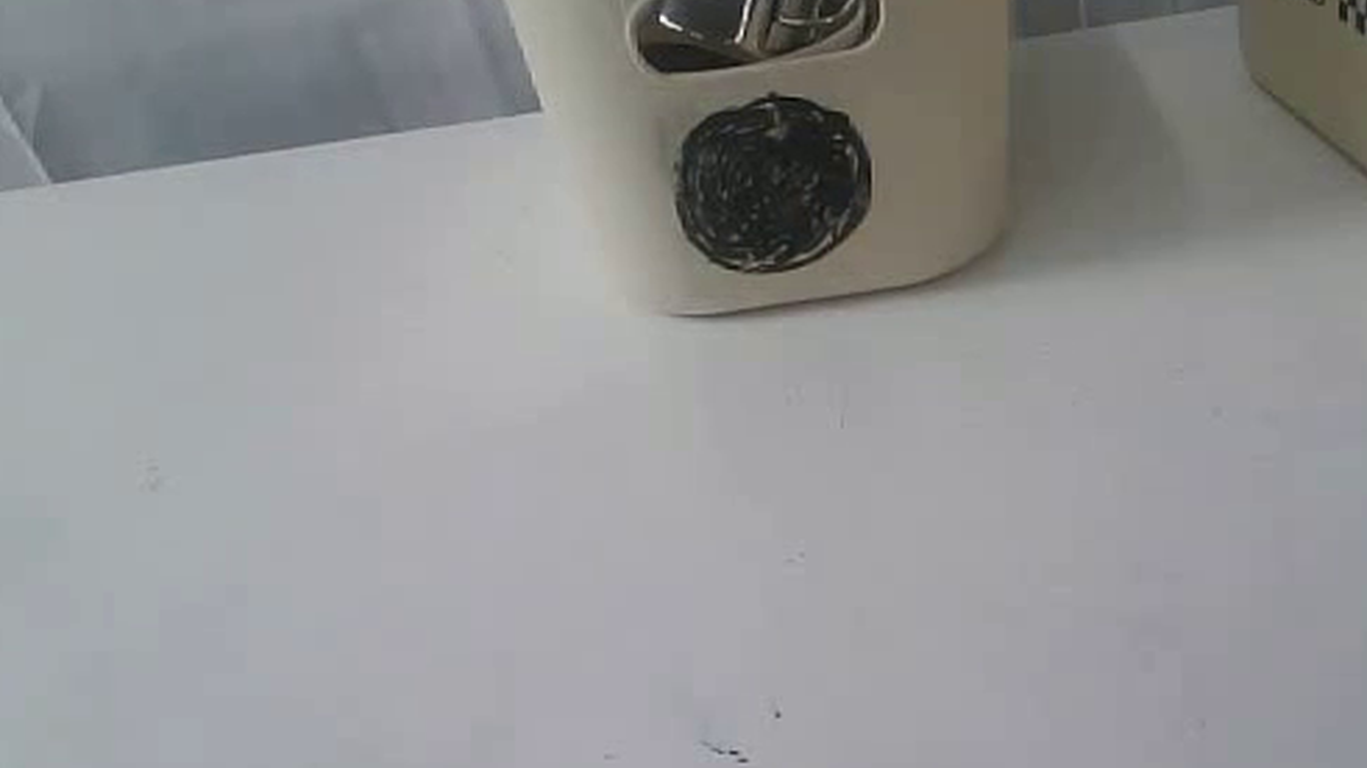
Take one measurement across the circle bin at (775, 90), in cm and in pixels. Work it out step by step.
Physical size ≈ 15.4 cm
Edge pixels: (549, 115), (1006, 115)
Apparent size = 1006 - 549 = 457 px
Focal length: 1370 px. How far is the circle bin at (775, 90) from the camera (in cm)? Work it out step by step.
Distance = focal length × physical size / apparent size = 1370 × 15.4 / 457 = 46.2 cm
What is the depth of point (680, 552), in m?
0.399
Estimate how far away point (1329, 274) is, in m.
0.475
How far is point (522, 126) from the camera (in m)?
0.710
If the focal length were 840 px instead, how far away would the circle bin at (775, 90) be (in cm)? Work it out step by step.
Distance = focal length × physical size / apparent size = 840 × 15.4 / 457 = 28.3 cm
